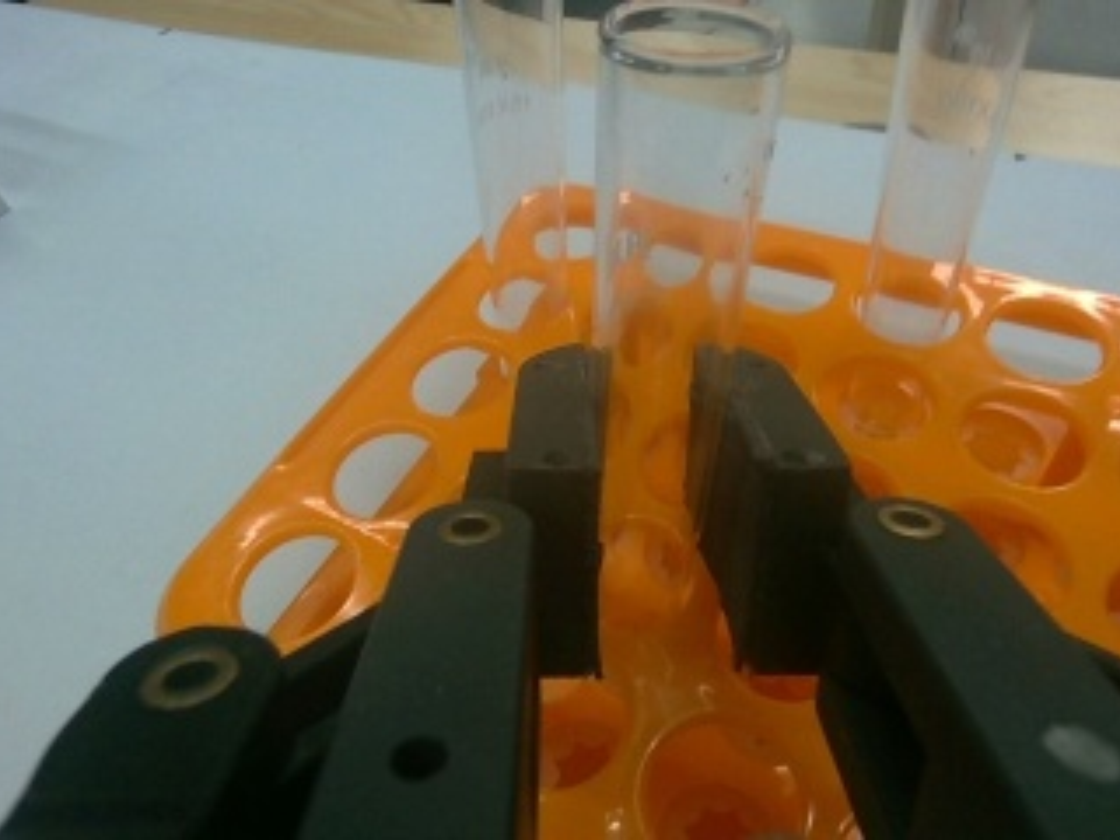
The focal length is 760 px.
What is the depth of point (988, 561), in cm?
6.9
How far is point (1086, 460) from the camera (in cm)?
11.2
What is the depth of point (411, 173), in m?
0.270
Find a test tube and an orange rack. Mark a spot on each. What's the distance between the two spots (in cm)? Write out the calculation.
Test tube: pixel (964, 36), depth ≈ 9.0 cm
Orange rack: pixel (1104, 421), depth ≈ 11.6 cm
Gap in the image plane ≈ 5.8 cm
Depth gap = 11.6 - 9.0 = 2.6 cm
Distance = √(gap in the image plane² + depth gap²) = √(5.8² + 2.6²) = 6.4 cm
